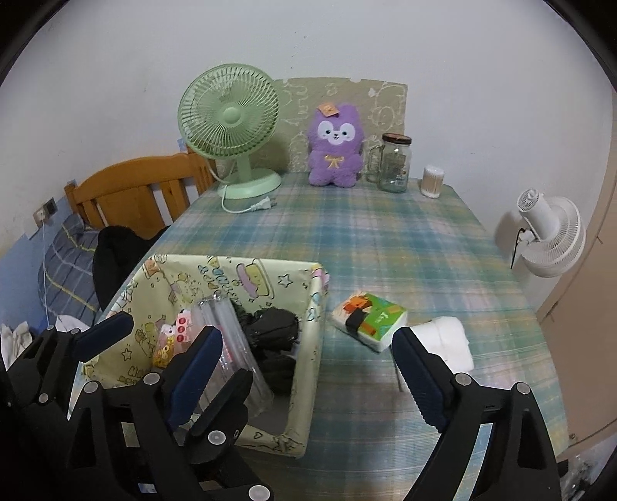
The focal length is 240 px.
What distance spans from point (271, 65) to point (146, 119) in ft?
1.497

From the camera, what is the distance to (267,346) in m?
0.192

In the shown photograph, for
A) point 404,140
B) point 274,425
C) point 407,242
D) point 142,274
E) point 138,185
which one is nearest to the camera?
point 274,425

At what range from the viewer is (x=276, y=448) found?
0.333 feet

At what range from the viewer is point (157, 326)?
0.759ft

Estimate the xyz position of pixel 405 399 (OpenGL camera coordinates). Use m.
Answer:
(0.101, -0.137, -0.200)

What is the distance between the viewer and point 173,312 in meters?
0.261

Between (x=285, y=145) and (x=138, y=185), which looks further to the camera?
(x=138, y=185)

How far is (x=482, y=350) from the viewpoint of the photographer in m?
0.224

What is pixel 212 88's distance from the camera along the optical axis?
0.340 m

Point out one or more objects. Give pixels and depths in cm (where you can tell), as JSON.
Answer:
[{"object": "white folded cloth", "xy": [447, 339], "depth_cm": 21.8}, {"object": "green tissue pack", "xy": [370, 320], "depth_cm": 23.7}, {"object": "purple plush", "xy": [336, 147], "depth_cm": 51.2}, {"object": "white fan", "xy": [548, 235]}, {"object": "yellow cartoon-print box", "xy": [247, 270], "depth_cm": 22.1}]

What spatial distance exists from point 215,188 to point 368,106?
48.0 cm

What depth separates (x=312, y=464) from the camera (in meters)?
0.158

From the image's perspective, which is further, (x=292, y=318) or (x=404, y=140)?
(x=404, y=140)

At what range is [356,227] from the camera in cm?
43.1

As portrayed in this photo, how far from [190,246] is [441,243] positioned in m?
0.469

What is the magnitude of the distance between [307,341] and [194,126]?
0.461m

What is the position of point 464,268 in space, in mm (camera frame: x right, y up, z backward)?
(263, -5, -335)
